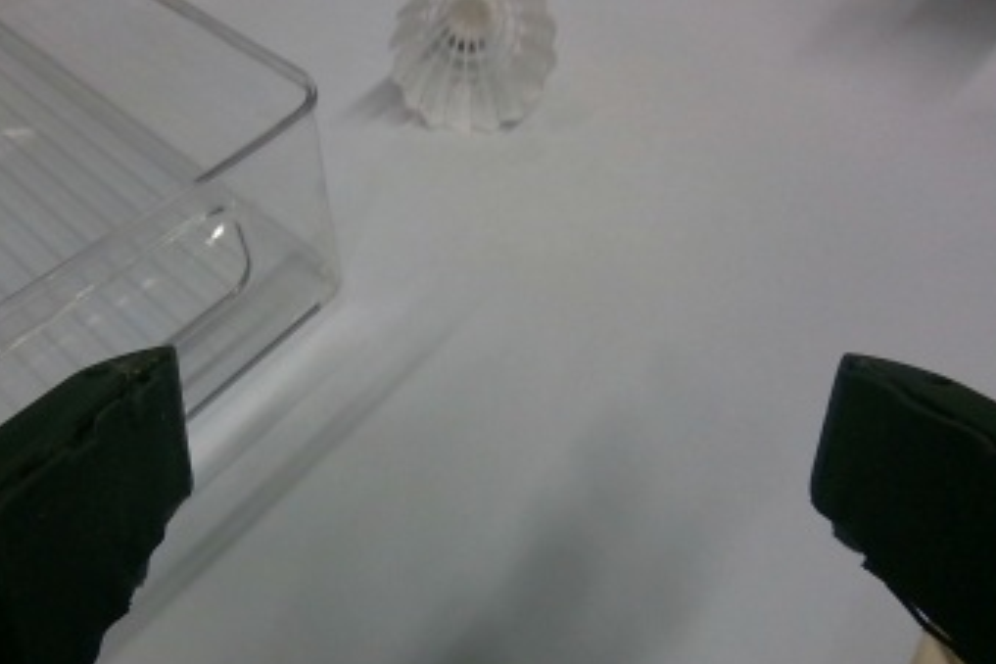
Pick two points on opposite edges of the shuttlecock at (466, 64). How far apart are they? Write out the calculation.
Actual size ≈ 6.4 cm
Opposite edges: (395, 64), (553, 64)
Size in the image = 553 - 395 = 158 px
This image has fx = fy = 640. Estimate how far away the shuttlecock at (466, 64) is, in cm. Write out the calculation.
Distance = focal length · actual size / size in the image = 640 · 6.4 / 158 = 25.9 cm
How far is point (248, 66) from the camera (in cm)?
27.9
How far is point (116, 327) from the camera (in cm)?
20.9
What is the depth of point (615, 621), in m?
0.169
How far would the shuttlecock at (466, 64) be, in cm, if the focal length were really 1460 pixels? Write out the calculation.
Distance = focal length · actual size / size in the image = 1460 · 6.4 / 158 = 59.1 cm
